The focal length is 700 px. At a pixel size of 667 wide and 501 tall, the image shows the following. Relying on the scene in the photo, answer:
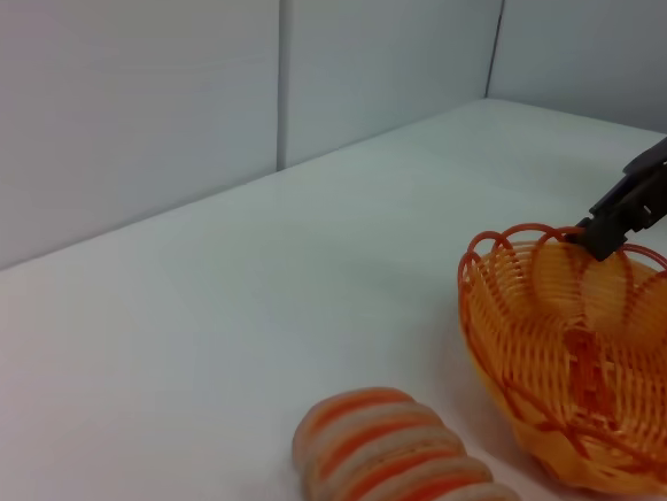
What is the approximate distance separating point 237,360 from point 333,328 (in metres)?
0.06

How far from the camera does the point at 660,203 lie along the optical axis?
1.131 feet

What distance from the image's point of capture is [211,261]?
16.92 inches

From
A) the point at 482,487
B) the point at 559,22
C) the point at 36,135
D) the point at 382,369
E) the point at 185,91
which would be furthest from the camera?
the point at 559,22

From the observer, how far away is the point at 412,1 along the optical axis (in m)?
0.67

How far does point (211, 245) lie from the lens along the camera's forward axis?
0.45 meters

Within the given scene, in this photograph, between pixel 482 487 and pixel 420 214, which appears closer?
pixel 482 487

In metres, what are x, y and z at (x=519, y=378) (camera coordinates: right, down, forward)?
(0.087, 0.060, 0.331)

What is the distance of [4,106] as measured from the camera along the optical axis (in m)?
0.38

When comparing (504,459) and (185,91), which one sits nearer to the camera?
(504,459)

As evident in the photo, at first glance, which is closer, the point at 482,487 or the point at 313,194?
the point at 482,487

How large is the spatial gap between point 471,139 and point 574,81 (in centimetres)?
20.9

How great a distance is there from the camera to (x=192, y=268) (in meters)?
0.42

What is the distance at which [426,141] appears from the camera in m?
0.69

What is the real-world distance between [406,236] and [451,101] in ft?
1.20

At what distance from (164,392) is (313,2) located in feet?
1.16

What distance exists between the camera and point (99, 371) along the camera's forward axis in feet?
1.07

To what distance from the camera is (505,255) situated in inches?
14.34

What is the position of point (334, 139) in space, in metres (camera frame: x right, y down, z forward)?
(0.001, -0.101, 0.634)

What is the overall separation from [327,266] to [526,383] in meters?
0.15

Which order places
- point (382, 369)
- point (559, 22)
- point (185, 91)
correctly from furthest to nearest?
1. point (559, 22)
2. point (185, 91)
3. point (382, 369)

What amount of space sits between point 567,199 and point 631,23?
325mm

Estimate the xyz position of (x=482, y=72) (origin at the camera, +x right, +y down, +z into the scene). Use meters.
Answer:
(0.179, -0.213, 0.842)
